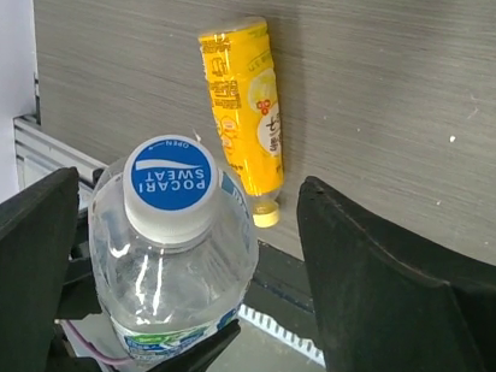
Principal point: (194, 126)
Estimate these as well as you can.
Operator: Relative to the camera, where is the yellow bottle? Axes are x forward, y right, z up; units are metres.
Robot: (0.431, 0.039, 0.066)
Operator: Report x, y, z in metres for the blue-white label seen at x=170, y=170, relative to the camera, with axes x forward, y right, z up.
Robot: (0.146, -0.007, -0.013)
